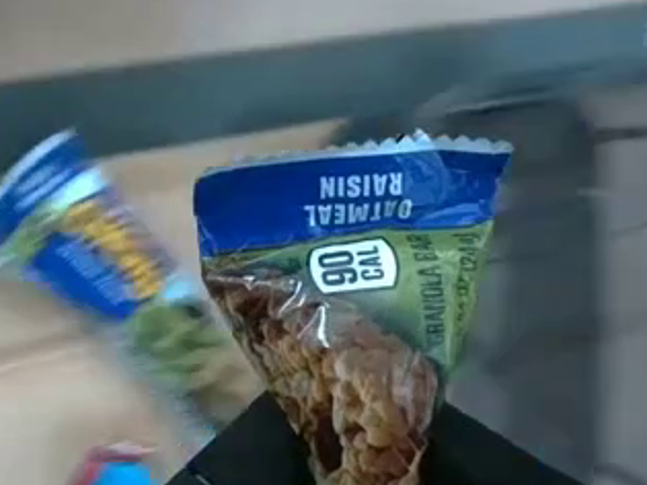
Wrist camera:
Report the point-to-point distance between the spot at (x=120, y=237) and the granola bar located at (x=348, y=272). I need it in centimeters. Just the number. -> 11.8
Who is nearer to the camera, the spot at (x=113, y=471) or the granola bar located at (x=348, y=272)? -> granola bar located at (x=348, y=272)
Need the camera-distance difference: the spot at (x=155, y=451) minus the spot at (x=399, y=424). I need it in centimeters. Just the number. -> 13.2
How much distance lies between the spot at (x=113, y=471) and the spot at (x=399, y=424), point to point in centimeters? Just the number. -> 13.7
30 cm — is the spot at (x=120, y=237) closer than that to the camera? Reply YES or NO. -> YES.
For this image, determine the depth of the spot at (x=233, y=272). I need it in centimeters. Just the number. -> 8.5
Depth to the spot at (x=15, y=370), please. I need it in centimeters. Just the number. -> 19.3
